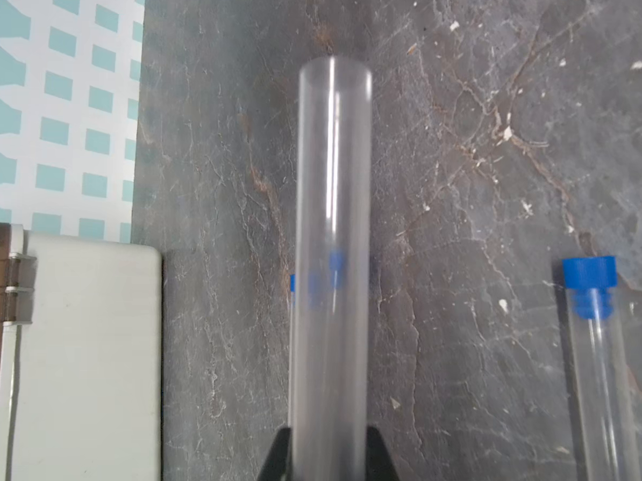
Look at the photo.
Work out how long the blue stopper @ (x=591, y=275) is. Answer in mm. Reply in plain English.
Lengthwise, the blue stopper @ (x=591, y=275) comes in at around 20mm.
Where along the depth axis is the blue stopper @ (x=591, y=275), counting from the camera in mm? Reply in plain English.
The blue stopper @ (x=591, y=275) appears at a camera distance of 126mm.
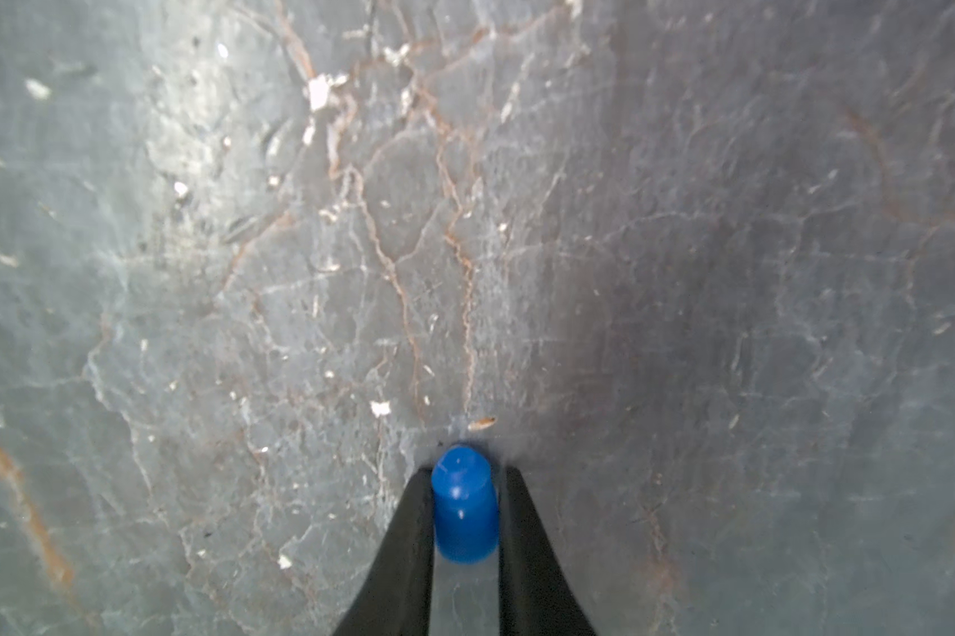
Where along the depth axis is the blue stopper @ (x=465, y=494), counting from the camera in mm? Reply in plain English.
The blue stopper @ (x=465, y=494) appears at a camera distance of 86mm.
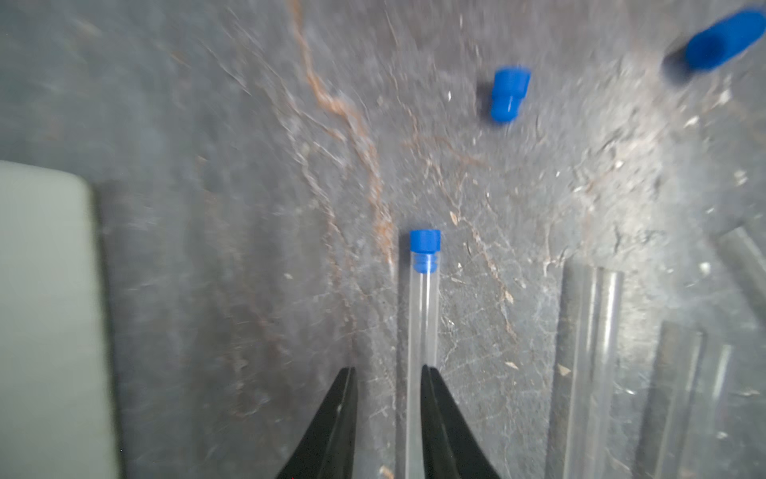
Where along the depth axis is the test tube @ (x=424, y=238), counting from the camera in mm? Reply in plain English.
The test tube @ (x=424, y=238) appears at a camera distance of 137mm.
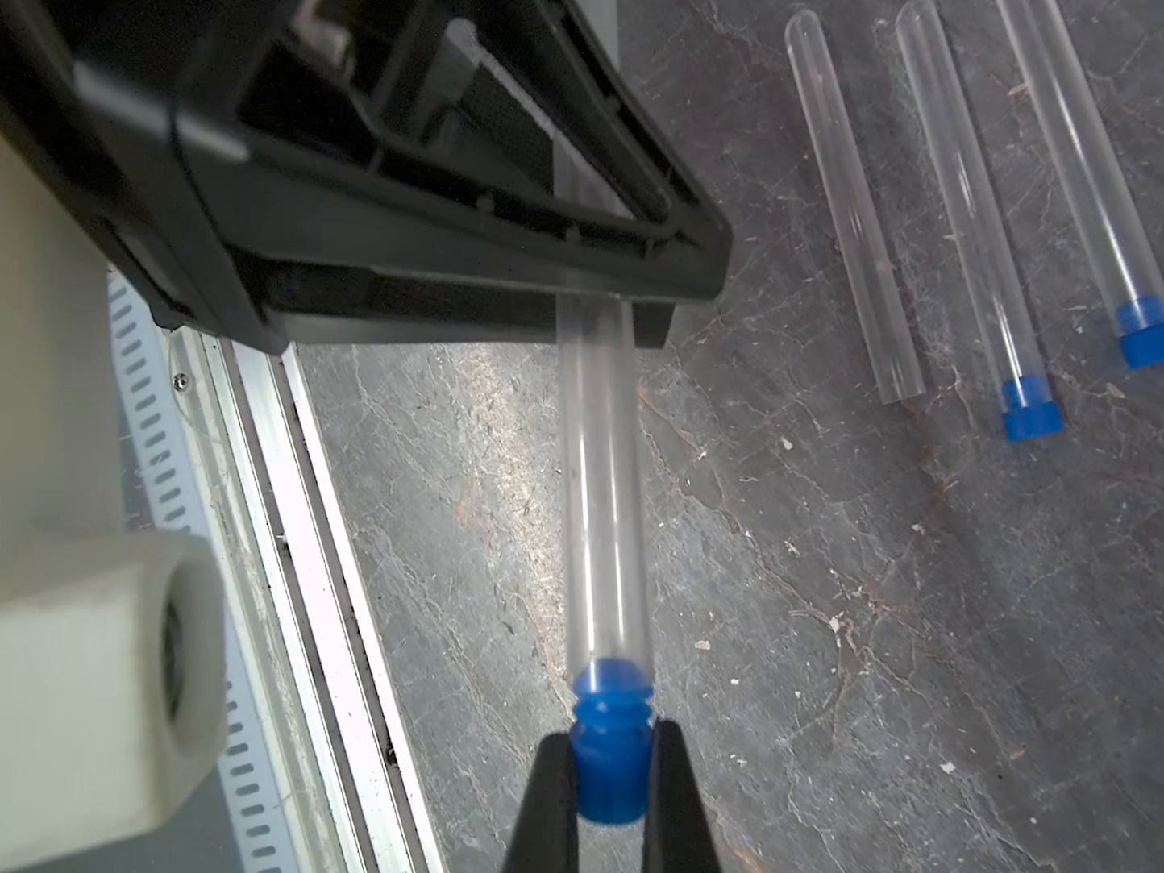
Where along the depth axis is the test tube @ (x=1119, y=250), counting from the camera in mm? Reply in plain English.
The test tube @ (x=1119, y=250) appears at a camera distance of 188mm.
